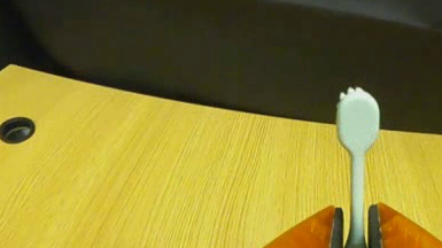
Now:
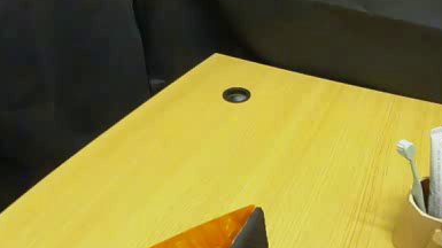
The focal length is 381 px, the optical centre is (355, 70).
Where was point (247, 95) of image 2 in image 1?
[31, 129]
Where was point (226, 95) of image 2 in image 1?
[4, 131]
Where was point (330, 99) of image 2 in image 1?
[150, 135]
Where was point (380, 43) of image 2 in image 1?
[219, 37]
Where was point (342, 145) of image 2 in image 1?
[166, 228]
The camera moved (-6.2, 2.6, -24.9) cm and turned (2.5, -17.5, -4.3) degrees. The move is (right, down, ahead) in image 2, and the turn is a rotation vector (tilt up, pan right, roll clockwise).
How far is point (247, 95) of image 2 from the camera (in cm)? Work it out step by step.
Match in image 1: (31, 129)
Lens distortion: too large to triangulate
Estimated depth ≈ 60.7 cm
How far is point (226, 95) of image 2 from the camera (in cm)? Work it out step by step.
Match in image 1: (4, 131)
Lens distortion: too large to triangulate
Estimated depth ≈ 59.5 cm
